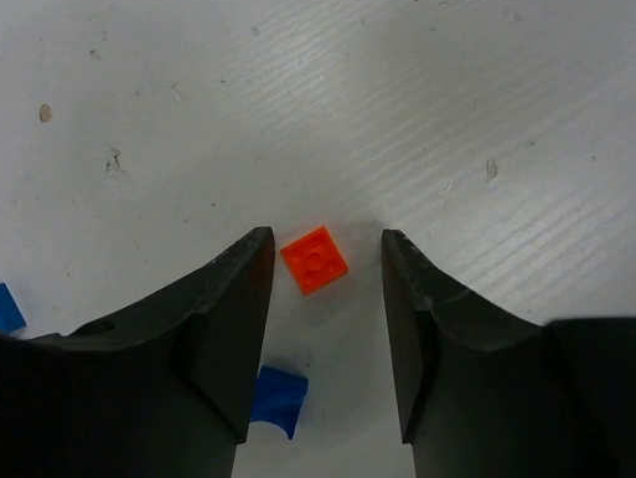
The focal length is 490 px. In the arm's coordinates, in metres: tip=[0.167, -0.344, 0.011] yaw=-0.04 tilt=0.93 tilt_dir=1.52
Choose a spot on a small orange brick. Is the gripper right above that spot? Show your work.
Small orange brick: pixel (313, 257)
Going straight down, the gripper lands at: (334, 238)
Error right in the image ~ -0.007 m
Error up in the image ~ -0.006 m
Image right, in the arm's axes = (cos(yaw), sin(yaw)) = (cos(-0.04), sin(-0.04)) = (0.999, -0.040)
Image up, in the arm's axes = (-sin(yaw), cos(yaw)) = (0.040, 0.999)
Move = error right * image right + error up * image up = -0.007 * (0.999, -0.040) + (-0.006) * (0.040, 0.999) = (-0.007, -0.006) m
Target = tip + move = (0.167, -0.344) + (-0.007, -0.006) = (0.160, -0.350) m
Length of the move = sqrt((-0.007)**2 + (-0.006)**2) = 0.009 m
Lined up (within 0.02 m)? 0.009 < 0.02, so yes
